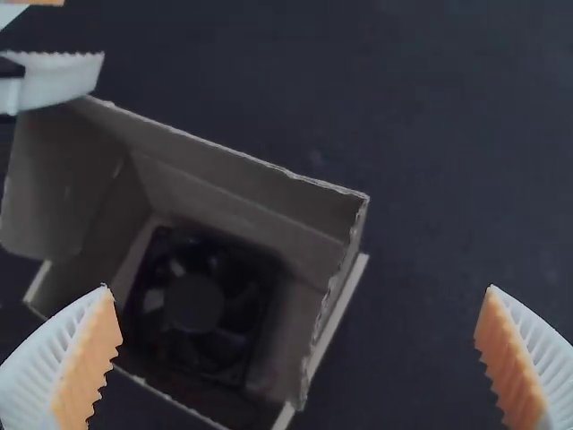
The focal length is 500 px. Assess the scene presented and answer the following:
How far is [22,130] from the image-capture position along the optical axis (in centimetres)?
20.6

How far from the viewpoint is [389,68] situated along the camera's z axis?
1.606 feet

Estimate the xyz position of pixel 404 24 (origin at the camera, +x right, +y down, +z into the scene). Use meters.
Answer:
(0.132, -0.240, 0.530)

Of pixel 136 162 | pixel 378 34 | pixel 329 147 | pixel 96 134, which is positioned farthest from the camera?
pixel 378 34

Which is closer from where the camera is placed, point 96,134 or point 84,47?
point 96,134

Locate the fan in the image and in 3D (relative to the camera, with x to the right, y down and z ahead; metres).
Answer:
[198,314], at (-0.064, 0.060, 0.325)

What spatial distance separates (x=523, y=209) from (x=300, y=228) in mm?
245

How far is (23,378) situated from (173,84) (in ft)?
1.38

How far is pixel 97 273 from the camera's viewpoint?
1.116 feet

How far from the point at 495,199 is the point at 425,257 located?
0.10m

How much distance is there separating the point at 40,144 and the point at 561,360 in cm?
24.5

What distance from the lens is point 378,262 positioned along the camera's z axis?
0.39 meters

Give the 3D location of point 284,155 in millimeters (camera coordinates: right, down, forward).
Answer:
(-8, -61, 430)

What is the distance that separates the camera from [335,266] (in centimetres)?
32.3

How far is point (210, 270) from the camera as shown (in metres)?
0.36

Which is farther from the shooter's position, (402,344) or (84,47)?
(84,47)

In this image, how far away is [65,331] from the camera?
4.36 inches

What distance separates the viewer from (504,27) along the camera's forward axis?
21.72 inches

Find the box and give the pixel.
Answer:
[242,193]
